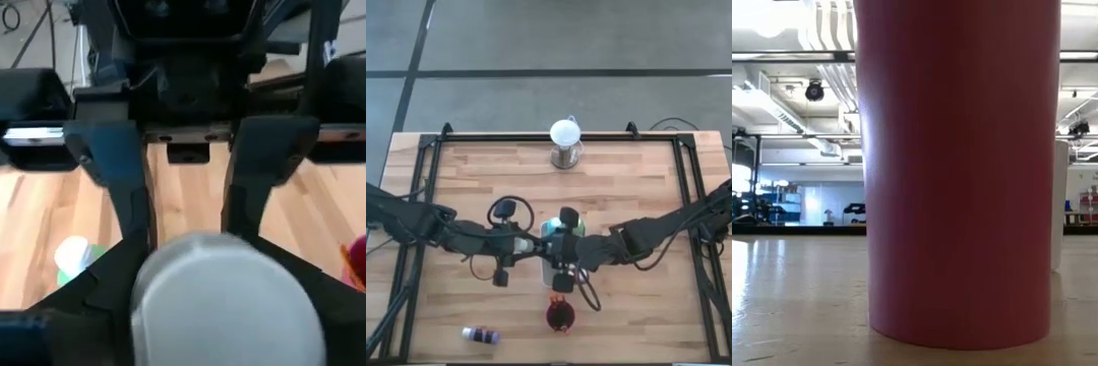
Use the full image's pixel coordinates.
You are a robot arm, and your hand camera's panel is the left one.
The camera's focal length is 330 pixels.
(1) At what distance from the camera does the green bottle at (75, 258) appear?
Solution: 0.260 m.
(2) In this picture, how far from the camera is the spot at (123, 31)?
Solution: 0.124 m.
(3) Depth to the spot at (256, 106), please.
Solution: 0.148 m.
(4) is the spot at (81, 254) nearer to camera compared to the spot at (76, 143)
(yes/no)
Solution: No.
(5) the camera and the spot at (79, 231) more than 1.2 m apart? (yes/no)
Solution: No.
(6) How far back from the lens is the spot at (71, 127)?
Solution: 0.127 m.
